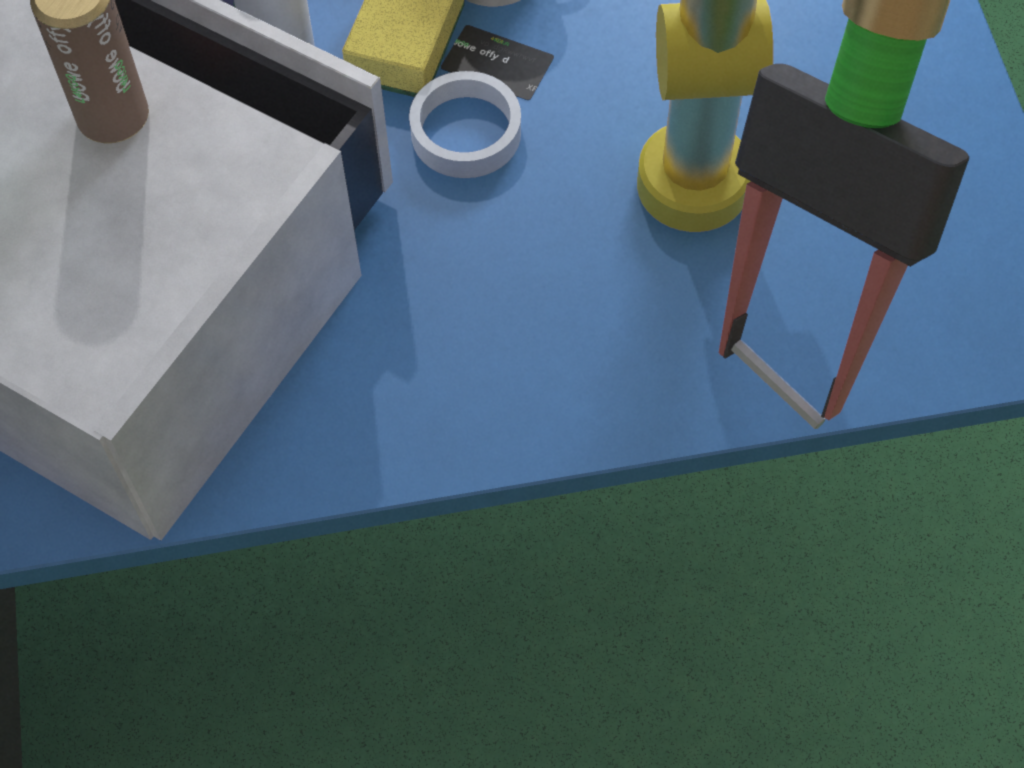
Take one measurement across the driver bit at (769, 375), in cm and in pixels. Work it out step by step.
True size ≈ 7.4 cm
Edge pixels: (735, 343), (820, 424)
Size in the image = √((820 - 735)² + (424 - 343)²) = 117 px
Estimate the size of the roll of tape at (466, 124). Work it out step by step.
True size ≈ 9.2 cm
Edge pixels: (410, 124), (520, 124)
Size in the image = 520 - 410 = 110 px
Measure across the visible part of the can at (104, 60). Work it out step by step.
True size ≈ 5.1 cm
Edge pixels: (58, 76), (130, 52)
Size in the image = √((130 - 58)² + (76 - 52)²) = 76 px
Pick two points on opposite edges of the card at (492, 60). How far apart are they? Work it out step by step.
True size ≈ 8.5 cm
Edge pixels: (452, 46), (542, 78)
Size in the image = √((542 - 452)² + (78 - 46)²) = 96 px
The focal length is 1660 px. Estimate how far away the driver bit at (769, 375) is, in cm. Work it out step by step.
Distance from the camera = focal length · true size / size in the image = 1660 · 7.4 / 117 = 105.0 cm
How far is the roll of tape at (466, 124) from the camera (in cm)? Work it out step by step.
Distance from the camera = focal length · true size / size in the image = 1660 · 9.2 / 110 = 138.8 cm
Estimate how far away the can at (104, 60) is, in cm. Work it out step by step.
Distance from the camera = focal length · true size / size in the image = 1660 · 5.1 / 76 = 111.4 cm
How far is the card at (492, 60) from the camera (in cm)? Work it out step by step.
Distance from the camera = focal length · true size / size in the image = 1660 · 8.5 / 96 = 147.0 cm
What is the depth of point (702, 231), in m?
1.36
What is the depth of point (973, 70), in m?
1.44
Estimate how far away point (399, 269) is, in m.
1.35
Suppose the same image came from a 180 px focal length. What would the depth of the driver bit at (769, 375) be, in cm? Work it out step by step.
Distance from the camera = focal length · true size / size in the image = 180 · 7.4 / 117 = 11.4 cm
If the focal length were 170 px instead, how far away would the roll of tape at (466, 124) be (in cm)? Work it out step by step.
Distance from the camera = focal length · true size / size in the image = 170 · 9.2 / 110 = 14.2 cm
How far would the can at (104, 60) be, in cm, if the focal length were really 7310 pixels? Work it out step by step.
Distance from the camera = focal length · true size / size in the image = 7310 · 5.1 / 76 = 490.5 cm
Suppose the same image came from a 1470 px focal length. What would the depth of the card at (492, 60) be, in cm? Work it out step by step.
Distance from the camera = focal length · true size / size in the image = 1470 · 8.5 / 96 = 130.2 cm
